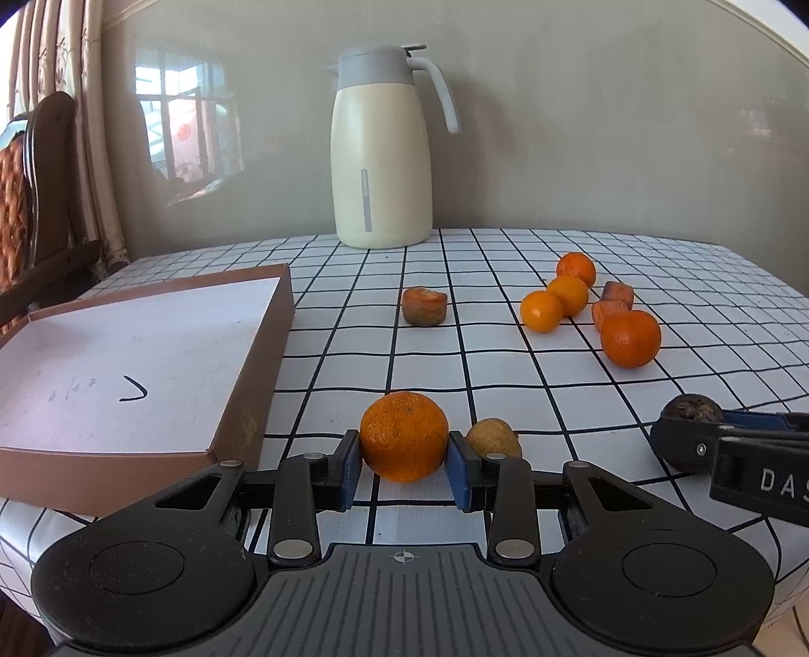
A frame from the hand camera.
Input: If two balls were rolled at equal speed straight from the camera, one to the cream thermos jug at pixel (380, 149) and one to the large orange at pixel (403, 429), which object would be hit later, the large orange at pixel (403, 429) or the cream thermos jug at pixel (380, 149)?
Output: the cream thermos jug
Input: Which side of the image, left or right, is farther from the brown box at pixel (127, 391)?
Output: right
